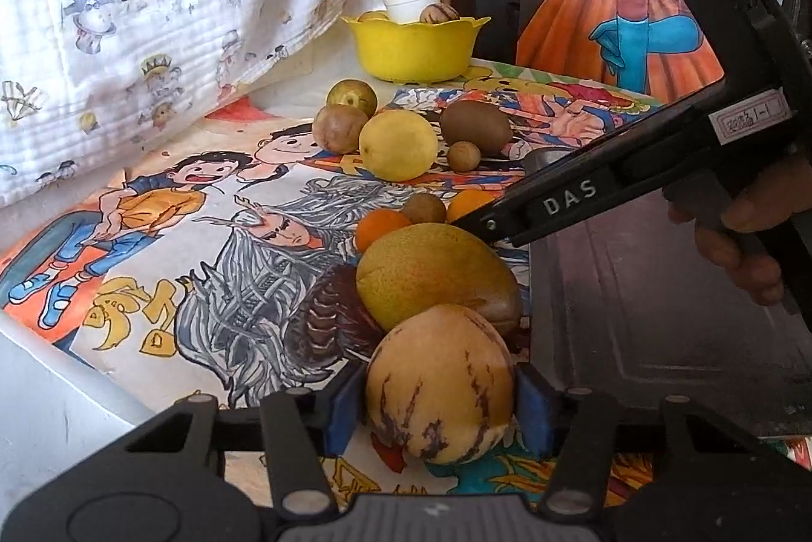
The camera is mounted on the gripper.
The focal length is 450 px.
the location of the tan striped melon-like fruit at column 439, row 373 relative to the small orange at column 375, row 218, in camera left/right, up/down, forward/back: 34 millimeters to the right, 55 millimeters down and 117 millimeters back
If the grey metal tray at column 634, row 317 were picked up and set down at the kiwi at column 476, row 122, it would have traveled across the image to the left.
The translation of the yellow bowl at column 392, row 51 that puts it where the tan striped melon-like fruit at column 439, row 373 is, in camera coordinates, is 63 millimeters to the right, 318 millimeters down and 440 millimeters back.
